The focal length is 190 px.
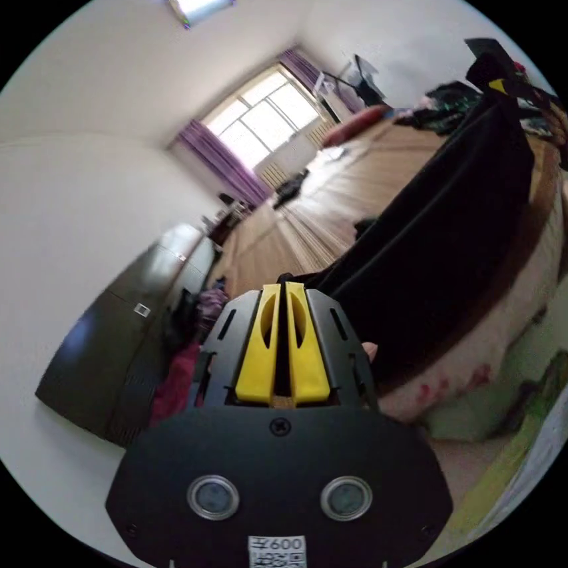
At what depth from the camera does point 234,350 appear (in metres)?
0.08

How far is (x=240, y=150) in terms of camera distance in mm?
4534

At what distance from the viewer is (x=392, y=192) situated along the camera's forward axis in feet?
2.24

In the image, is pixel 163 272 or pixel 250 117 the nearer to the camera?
pixel 163 272

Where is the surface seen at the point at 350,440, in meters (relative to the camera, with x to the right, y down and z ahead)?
(0.020, 0.046, 0.042)

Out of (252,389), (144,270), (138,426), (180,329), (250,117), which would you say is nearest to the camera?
(252,389)

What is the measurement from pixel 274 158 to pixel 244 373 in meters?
5.89

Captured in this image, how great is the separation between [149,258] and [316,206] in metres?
1.71

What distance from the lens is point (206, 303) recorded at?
1088 millimetres

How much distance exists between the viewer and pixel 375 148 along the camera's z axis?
1079 mm

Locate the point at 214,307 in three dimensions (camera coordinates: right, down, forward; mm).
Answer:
(-412, 141, 1057)

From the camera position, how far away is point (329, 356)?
0.07 m

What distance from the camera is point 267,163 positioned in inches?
187.34

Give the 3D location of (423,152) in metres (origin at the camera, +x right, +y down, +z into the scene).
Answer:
(0.716, -0.661, 0.655)

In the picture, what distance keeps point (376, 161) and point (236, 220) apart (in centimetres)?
242.4

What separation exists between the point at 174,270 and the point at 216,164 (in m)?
4.17

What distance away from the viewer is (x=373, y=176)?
870 mm

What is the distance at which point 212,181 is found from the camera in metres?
4.72

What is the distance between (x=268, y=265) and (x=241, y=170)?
15.654 feet

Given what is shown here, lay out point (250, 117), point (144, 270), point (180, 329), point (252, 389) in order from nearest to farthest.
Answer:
1. point (252, 389)
2. point (180, 329)
3. point (144, 270)
4. point (250, 117)

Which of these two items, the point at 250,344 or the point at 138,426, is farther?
the point at 138,426

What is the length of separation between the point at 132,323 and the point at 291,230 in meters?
1.32

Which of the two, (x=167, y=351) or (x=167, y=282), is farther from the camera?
(x=167, y=282)
